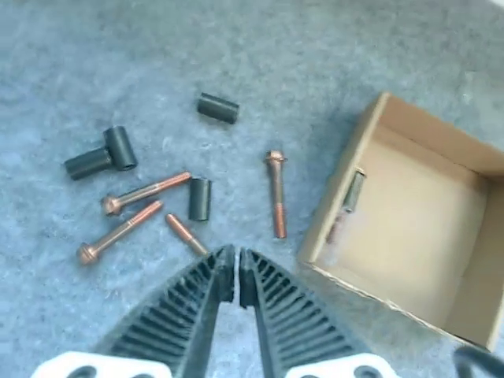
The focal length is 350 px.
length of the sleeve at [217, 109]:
3.5 centimetres.
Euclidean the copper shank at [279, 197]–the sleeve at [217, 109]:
9.2 centimetres.
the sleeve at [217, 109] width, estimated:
1.8 centimetres.
